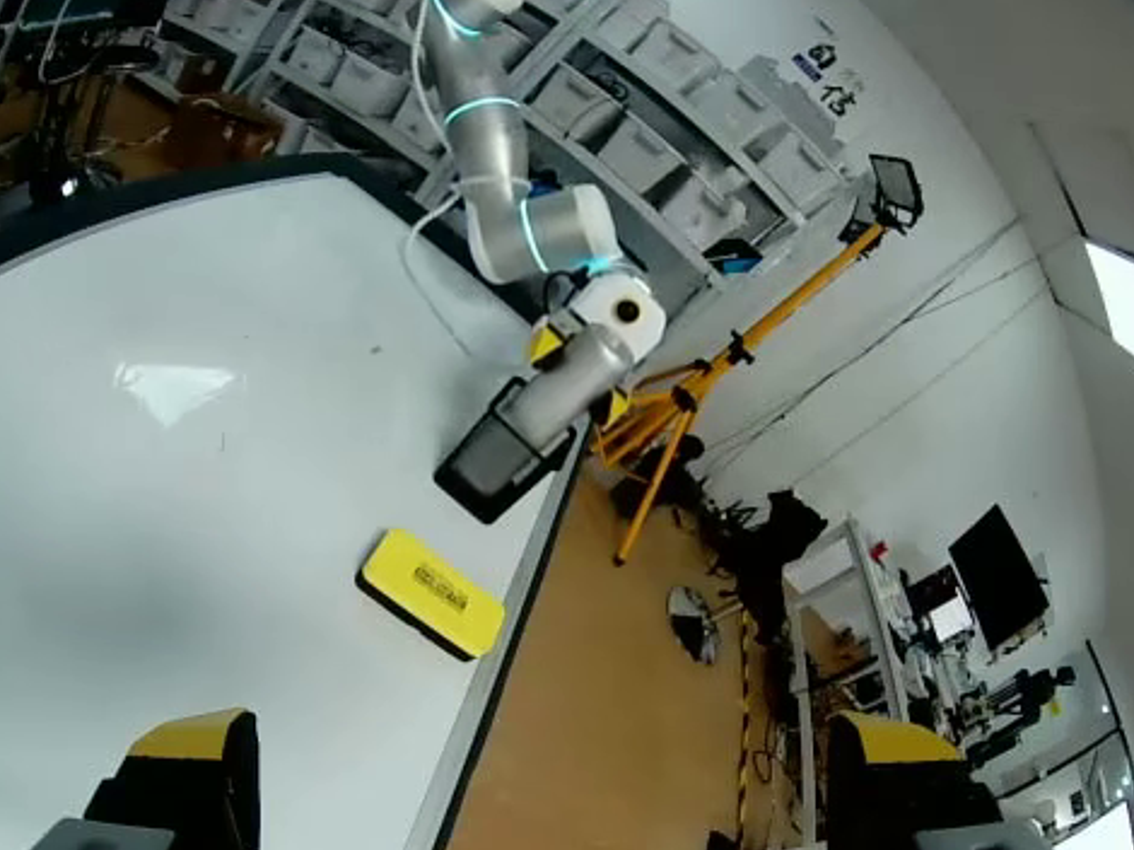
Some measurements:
Along its longest axis, how long is the yellow eraser @ (404, 575)? [centimetres]
Answer:
It's about 10.9 centimetres long.
